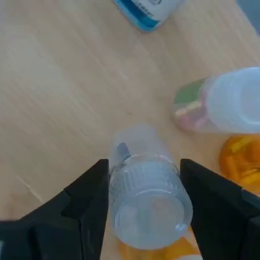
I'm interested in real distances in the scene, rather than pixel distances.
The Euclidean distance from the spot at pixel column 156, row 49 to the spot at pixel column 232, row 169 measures 4 inches.
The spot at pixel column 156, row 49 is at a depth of 6 inches.
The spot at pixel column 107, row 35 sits 6 inches from the camera.
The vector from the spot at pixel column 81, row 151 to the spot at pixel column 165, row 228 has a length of 3 inches.
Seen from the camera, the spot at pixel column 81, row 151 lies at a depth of 6 inches.
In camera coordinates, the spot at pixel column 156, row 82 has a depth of 6 inches.
